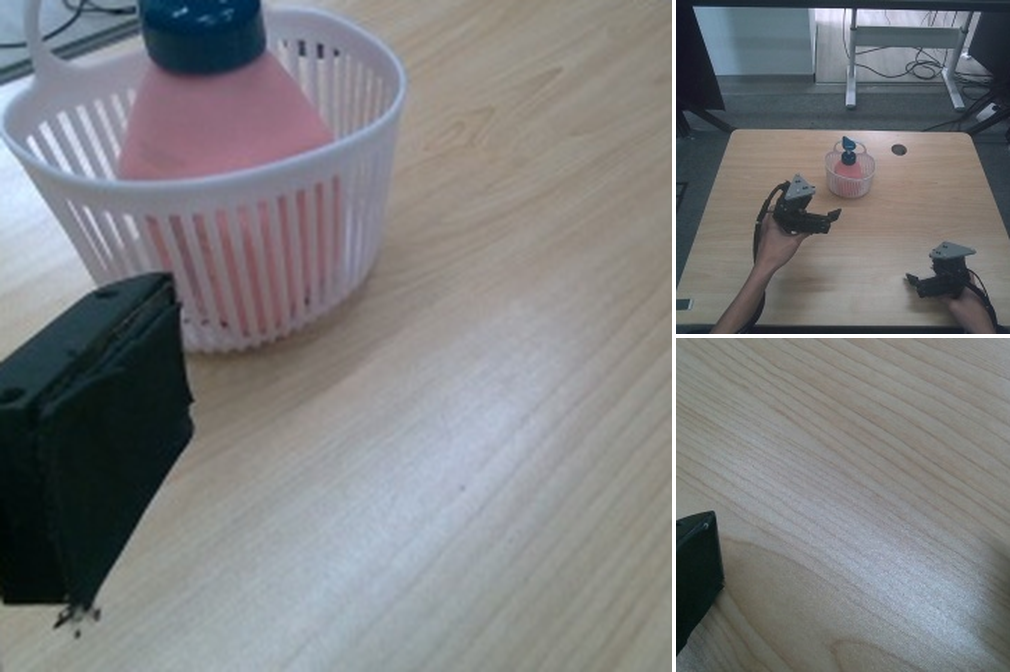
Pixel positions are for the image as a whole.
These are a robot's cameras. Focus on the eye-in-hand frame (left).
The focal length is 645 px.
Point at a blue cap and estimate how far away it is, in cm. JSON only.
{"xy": [202, 13], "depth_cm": 18.8}
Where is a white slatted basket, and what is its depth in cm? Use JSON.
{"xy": [223, 214], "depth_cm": 20.9}
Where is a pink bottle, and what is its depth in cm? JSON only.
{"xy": [223, 120], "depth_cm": 20.5}
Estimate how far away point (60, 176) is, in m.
0.197
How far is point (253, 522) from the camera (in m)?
0.228
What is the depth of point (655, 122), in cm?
39.0
